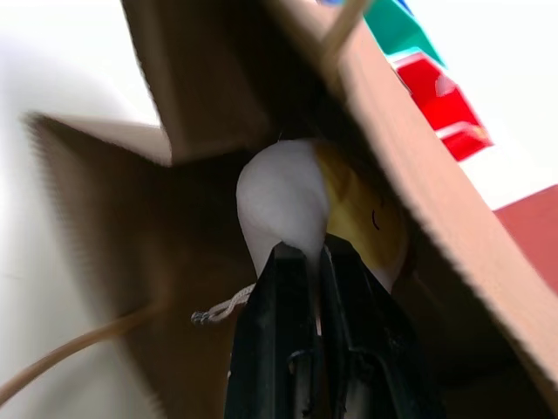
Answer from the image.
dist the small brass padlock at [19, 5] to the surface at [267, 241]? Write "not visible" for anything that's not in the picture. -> not visible
Find a white egg-shaped plush toy. Give the pixel, then the depth in cm. Write "not visible" for anything that's not in the picture. -> [288, 205], 9.3 cm
